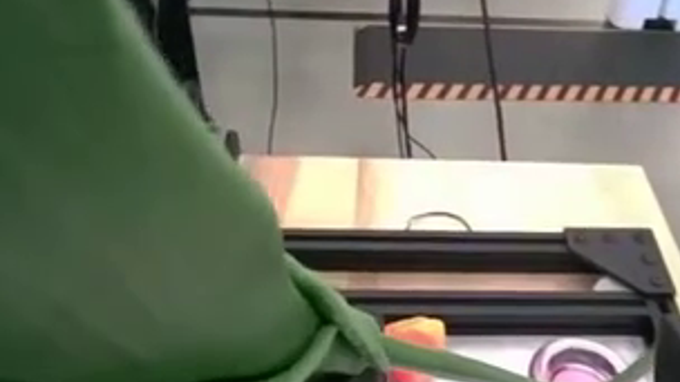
Input: What's the depth of point (x=614, y=110) in this frame?
Output: 2.19 metres.
Input: Can you tell how far point (x=504, y=331) is from the camera?
Output: 0.41 metres.
Input: Is distance camera to point (x=504, y=36) smaller than 1 metre? (yes/no)
Output: No.
Input: How far is point (x=280, y=16) from me, looking through this camera?
Output: 2.72 metres.
Input: Does point (x=638, y=61) fall at a range of less than 4.4 metres from the camera? (yes/no)
Output: Yes.
Input: Out of point (x=596, y=99) and point (x=643, y=316), which is closer in?
Output: Point (x=643, y=316).
